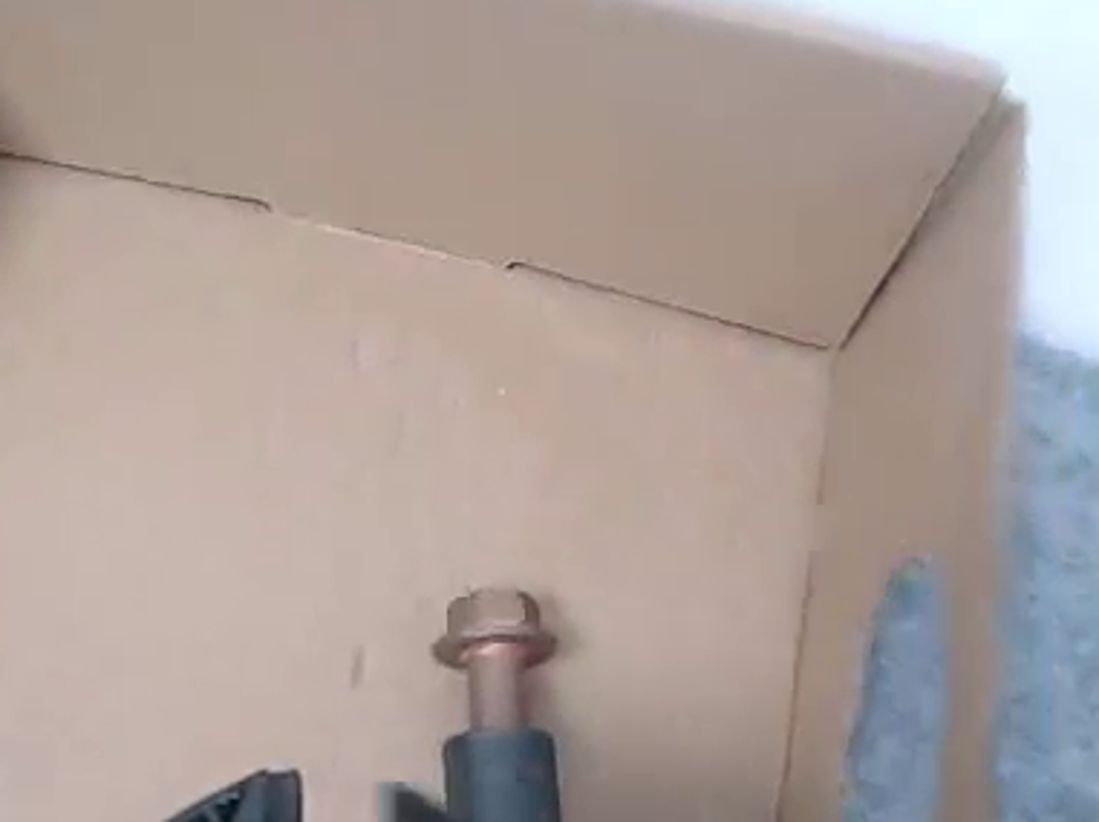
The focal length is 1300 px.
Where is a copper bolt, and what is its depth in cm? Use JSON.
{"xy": [497, 638], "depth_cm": 21.0}
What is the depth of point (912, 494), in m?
0.200
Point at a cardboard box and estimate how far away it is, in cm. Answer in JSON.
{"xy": [93, 307], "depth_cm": 24.6}
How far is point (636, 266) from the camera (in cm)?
24.9
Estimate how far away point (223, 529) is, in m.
0.231
